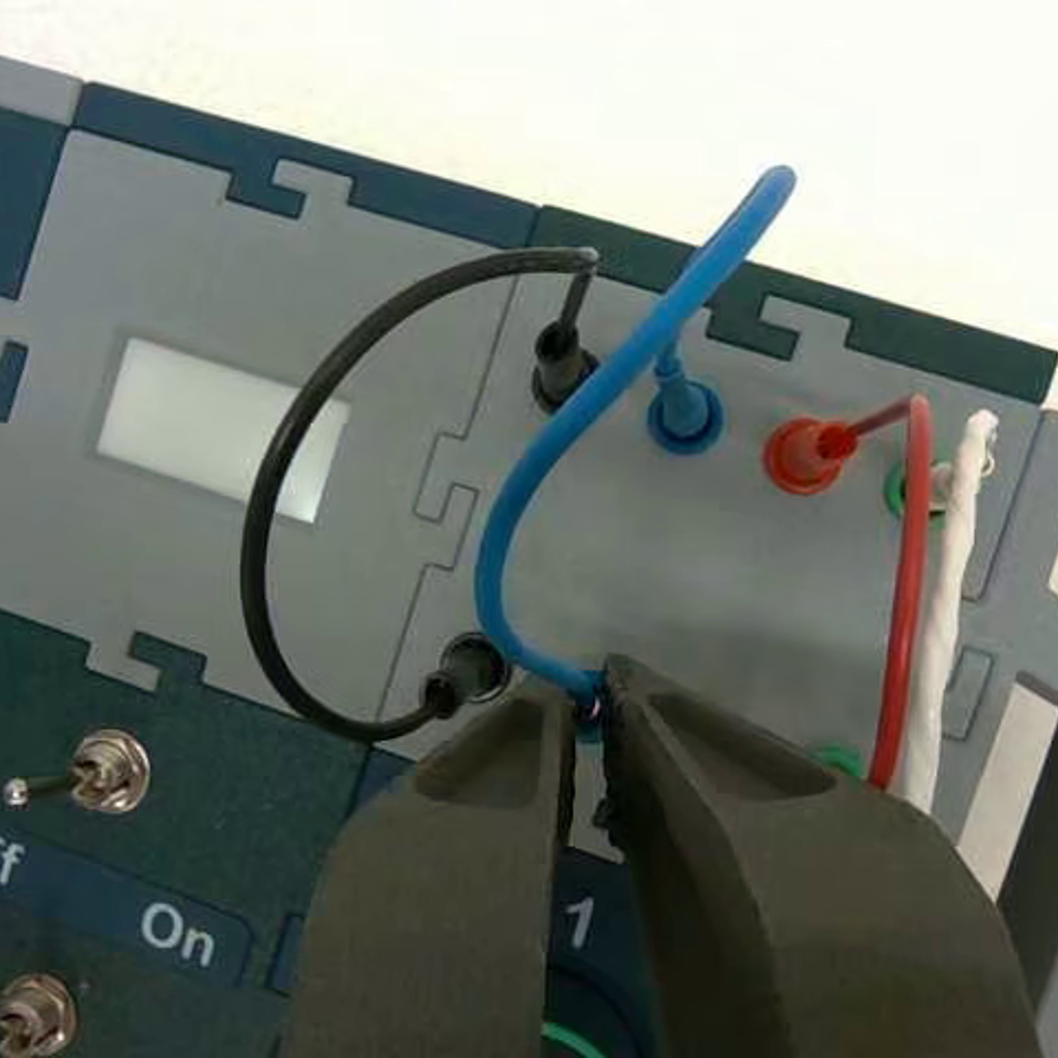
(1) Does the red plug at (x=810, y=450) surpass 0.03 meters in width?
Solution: No.
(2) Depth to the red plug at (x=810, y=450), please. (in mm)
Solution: 166 millimeters.
